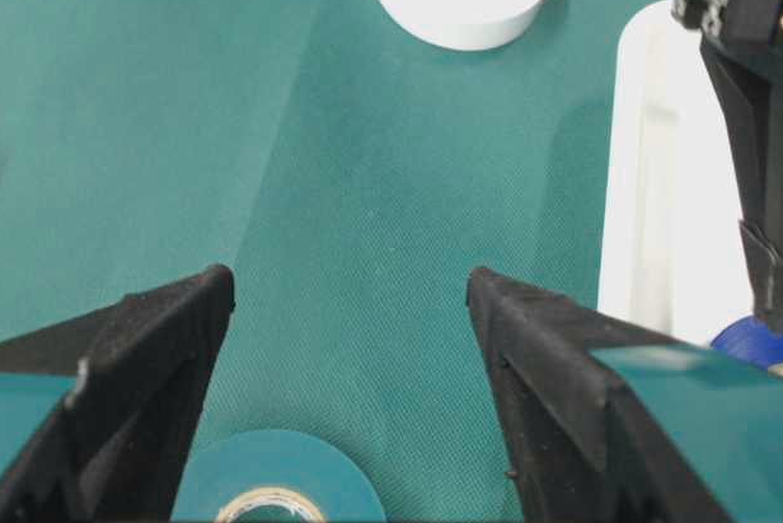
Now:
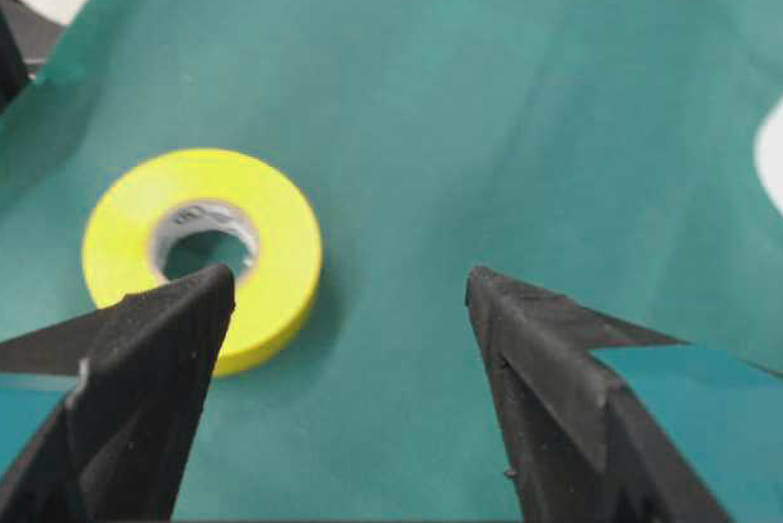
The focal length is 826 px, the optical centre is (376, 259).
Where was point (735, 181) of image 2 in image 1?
[352, 4]
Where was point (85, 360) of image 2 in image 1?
on the gripper
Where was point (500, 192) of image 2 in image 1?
[132, 54]
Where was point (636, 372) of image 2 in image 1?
on the gripper
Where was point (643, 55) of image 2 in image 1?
out of view
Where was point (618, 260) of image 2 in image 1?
[248, 92]
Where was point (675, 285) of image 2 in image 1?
[303, 103]
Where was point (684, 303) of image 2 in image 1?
[312, 117]
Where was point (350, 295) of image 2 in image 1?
out of view
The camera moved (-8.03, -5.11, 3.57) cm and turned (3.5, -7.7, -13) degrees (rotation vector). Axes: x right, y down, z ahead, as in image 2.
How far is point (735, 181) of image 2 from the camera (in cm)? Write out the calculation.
In image 1: (352, 4)
Lens distortion: small
With the camera's turn undone = (352, 4) rotated by (-3.5, 7.7, 13) degrees = (514, 69)
Parallax in x = 514 − 735 = -221 px
Pixels from centre = 514 − 376 = 138 px
Depth = (focal length × move right − pixels from centre × move ahead) / parallax = (826 × (-8.03) − 138 × 3.57) / (-221) = (-6632.78 − 492.66) / (-221) = -7125.44 / (-221) = 32.2 cm
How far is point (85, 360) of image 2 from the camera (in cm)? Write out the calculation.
In image 1: it moves with the camera, so can't triangulate
Estimated depth ≈ 9.1 cm
